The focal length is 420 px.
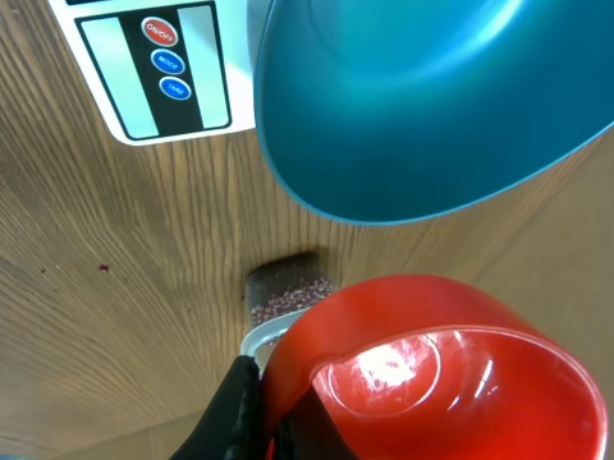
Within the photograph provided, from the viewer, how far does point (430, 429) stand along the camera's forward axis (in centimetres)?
10.3

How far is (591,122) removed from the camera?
18.6cm

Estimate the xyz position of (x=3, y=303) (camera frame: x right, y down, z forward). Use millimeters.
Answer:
(-244, 59, 312)

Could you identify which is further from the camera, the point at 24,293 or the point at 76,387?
the point at 76,387

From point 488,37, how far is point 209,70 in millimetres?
131

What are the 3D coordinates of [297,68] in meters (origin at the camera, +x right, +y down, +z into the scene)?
(-0.004, -0.066, 0.169)

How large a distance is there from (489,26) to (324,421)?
0.652 ft

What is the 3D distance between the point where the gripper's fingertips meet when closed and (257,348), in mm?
295

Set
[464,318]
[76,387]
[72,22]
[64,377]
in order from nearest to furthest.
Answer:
[464,318], [72,22], [64,377], [76,387]

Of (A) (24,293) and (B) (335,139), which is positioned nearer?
(B) (335,139)

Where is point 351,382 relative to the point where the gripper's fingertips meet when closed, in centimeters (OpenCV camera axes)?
(1.9, 0.2, 0.5)

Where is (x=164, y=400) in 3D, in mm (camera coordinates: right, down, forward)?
(-237, 284, 671)

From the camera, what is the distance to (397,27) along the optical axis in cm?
18.5

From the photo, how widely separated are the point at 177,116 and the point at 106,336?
30.7 centimetres

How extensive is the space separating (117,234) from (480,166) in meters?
0.241

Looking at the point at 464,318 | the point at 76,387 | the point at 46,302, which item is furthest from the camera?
the point at 76,387

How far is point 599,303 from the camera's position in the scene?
492mm

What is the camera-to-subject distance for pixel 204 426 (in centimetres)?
6.1

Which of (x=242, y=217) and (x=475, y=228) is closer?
(x=242, y=217)

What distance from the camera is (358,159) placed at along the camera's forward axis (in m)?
0.196

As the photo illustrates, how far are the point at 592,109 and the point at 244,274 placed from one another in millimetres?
305

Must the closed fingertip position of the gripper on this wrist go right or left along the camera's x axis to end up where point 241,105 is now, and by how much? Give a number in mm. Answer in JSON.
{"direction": "left", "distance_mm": 25}

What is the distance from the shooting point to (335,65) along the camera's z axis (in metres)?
0.186

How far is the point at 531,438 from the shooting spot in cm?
10.3

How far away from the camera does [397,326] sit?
0.227 ft

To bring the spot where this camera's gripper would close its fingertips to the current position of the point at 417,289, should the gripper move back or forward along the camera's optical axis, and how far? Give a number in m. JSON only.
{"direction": "back", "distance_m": 0.018}

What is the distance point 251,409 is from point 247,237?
291mm
